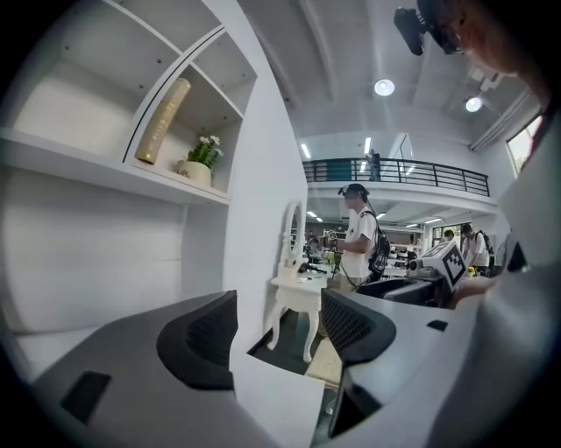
1. depth of the point at <393, 285>
Roughly is fine.
8 in
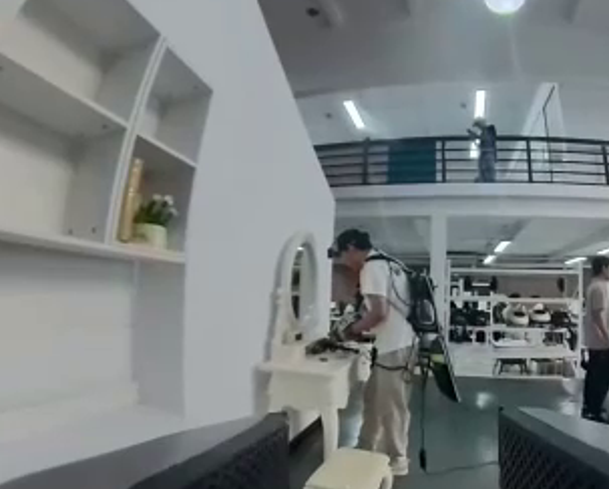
2. depth of the point at <256, 318>
Roughly is fine.
70 in
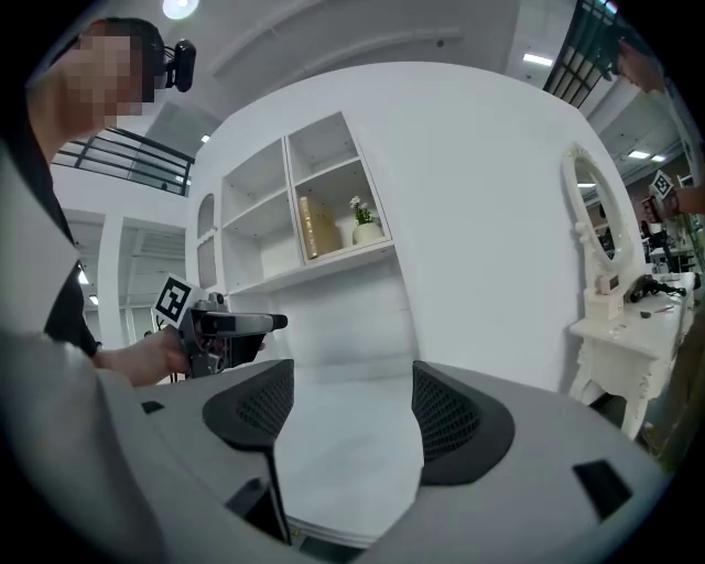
3. depth of the point at <413, 220>
Roughly is fine.
20 in
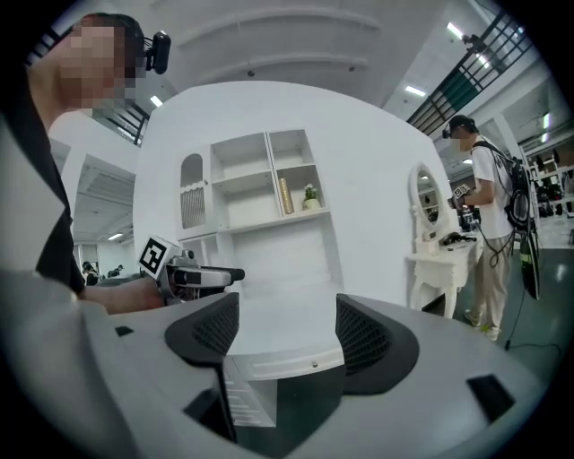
4. depth of the point at <274, 114>
Roughly is fine.
44 in
